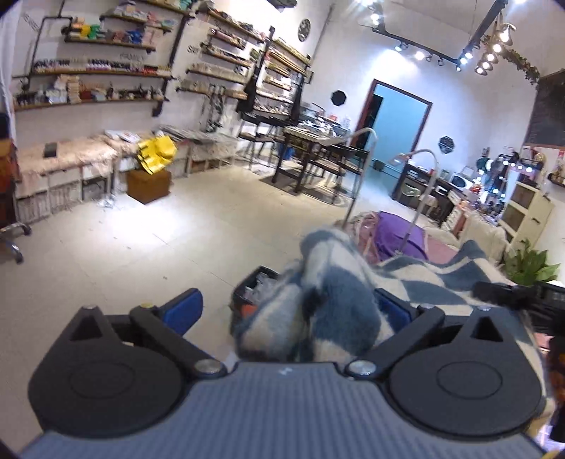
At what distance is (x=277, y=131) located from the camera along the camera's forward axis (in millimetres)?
3591

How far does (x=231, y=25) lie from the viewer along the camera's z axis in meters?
2.30

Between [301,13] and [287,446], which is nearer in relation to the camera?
[287,446]

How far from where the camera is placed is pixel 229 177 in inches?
113.65

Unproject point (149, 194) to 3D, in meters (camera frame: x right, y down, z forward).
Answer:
(-1.062, -0.246, 1.909)

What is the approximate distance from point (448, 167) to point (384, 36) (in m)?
2.67

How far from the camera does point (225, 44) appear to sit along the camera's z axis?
7.986 feet

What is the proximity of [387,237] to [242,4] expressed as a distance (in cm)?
302.4

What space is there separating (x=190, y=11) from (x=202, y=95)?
39.93 inches

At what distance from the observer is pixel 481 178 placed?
323.2 cm

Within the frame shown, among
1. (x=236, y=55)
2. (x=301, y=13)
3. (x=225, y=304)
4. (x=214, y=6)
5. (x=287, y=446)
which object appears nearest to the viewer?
(x=287, y=446)

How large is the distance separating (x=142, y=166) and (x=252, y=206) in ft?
3.50

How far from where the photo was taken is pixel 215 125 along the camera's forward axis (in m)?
2.96

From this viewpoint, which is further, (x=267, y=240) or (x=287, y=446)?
(x=267, y=240)

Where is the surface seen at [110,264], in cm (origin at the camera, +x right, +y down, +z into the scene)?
(-96.4, 21.8, 123.6)

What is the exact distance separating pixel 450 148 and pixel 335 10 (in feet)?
11.41

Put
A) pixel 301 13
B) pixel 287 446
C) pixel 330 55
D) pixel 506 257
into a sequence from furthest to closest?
pixel 330 55
pixel 301 13
pixel 506 257
pixel 287 446

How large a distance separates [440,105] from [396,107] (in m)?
0.83

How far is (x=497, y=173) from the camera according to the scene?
282.4 centimetres

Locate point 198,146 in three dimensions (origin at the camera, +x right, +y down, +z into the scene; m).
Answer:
(-0.847, -0.804, 2.494)

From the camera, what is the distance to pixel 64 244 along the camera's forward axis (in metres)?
1.19

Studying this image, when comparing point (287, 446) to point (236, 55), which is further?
point (236, 55)

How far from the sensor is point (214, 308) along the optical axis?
4.145 ft
